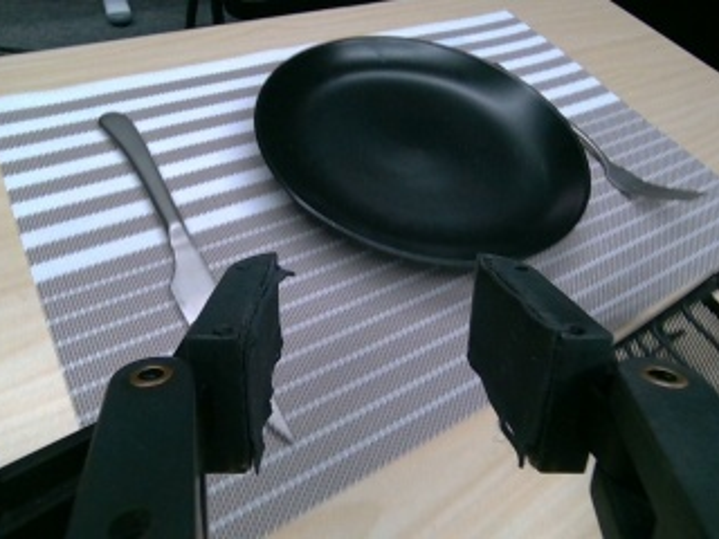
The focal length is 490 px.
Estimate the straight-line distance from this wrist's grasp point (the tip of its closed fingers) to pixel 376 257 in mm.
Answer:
163

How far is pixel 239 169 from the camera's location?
0.297 meters

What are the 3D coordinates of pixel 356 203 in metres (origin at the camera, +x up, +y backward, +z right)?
(0.039, -0.286, -0.002)

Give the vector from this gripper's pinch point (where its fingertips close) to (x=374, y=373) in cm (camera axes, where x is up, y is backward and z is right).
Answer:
(-4.3, -12.1, 0.2)

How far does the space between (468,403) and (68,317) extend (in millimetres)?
194

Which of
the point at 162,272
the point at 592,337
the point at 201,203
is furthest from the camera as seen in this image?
the point at 201,203

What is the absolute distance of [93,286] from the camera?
23.5 cm

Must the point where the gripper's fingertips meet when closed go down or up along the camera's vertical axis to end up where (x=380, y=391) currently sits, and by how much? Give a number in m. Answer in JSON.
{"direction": "down", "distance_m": 0.050}

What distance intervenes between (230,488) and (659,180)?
35.2cm

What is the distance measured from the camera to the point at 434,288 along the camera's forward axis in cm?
27.1

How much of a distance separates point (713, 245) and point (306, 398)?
290mm

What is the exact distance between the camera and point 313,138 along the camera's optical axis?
311mm

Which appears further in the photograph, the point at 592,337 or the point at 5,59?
the point at 5,59

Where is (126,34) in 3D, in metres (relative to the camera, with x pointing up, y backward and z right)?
(0.694, -1.401, -0.687)

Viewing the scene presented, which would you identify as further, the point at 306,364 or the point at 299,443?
the point at 306,364

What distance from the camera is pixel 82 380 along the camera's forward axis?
0.208 meters

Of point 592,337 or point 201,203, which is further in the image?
point 201,203

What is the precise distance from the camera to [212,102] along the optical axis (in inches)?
13.00

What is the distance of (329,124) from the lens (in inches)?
12.67

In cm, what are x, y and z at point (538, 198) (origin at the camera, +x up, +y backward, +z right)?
(4.4, -30.8, 11.1)

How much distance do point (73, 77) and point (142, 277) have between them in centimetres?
17.8

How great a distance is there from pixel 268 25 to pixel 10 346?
1.026ft

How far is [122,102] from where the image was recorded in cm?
31.5

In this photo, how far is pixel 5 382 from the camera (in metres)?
0.202

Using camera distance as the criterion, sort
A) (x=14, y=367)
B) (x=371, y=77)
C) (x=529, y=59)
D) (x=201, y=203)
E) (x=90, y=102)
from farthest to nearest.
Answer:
1. (x=529, y=59)
2. (x=371, y=77)
3. (x=90, y=102)
4. (x=201, y=203)
5. (x=14, y=367)

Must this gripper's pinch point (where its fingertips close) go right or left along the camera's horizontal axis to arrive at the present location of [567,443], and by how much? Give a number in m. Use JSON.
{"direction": "right", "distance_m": 0.029}

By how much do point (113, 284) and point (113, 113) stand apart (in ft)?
0.418
